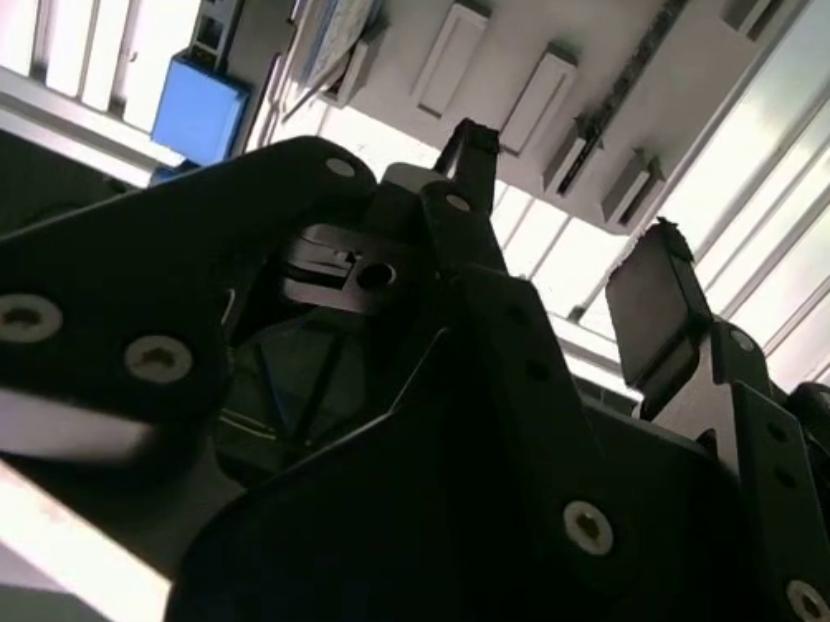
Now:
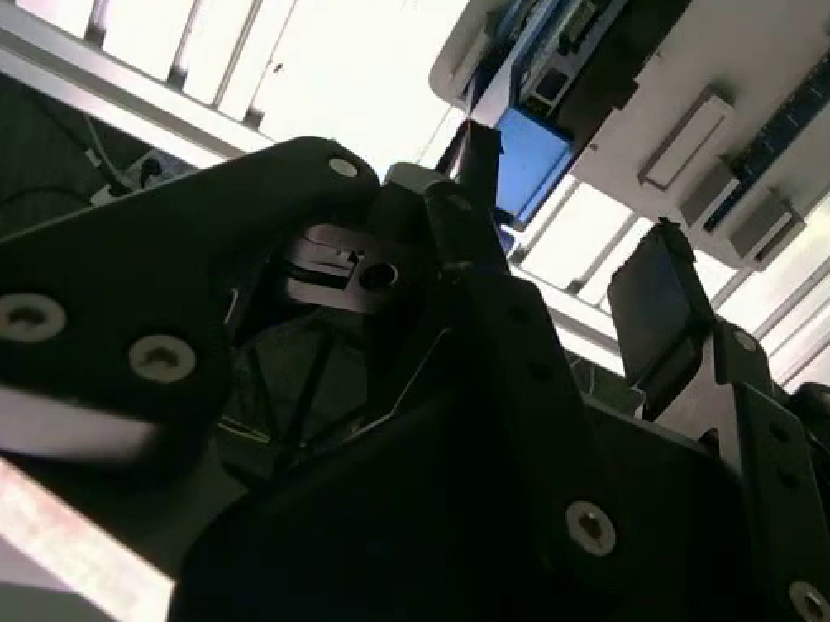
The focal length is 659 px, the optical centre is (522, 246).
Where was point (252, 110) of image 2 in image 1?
[115, 99]
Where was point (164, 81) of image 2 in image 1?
[26, 76]
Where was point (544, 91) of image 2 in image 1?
[206, 40]
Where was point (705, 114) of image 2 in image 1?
[546, 74]
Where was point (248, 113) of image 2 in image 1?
[112, 102]
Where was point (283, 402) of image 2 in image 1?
[295, 401]
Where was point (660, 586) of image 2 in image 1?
on the gripper
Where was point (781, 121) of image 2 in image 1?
[623, 76]
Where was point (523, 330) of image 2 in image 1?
on the gripper
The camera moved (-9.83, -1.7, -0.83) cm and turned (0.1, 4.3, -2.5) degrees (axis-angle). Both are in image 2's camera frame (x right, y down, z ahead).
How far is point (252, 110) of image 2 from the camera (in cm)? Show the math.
In image 1: (115, 99)
Lens distortion: small
Without the rotation = (115, 99) rotated by (-0.1, -4.3, 2.5) degrees = (51, 73)
Parallax in x = 51 - 252 = -201 px
Pixels from centre = 51 - 522 = -471 px
Depth = (focal length * move right - pixels from centre * move ahead) / parallax = (659 * (-9.83) - (-471) * (-0.83)) / (-201) = (-6477.97 - 390.93) / (-201) = -6868.9 / (-201) = 34.2 cm
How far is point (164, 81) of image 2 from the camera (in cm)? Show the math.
In image 1: (26, 76)
Lens distortion: too large to triangulate
Depth ≈ 32.6 cm
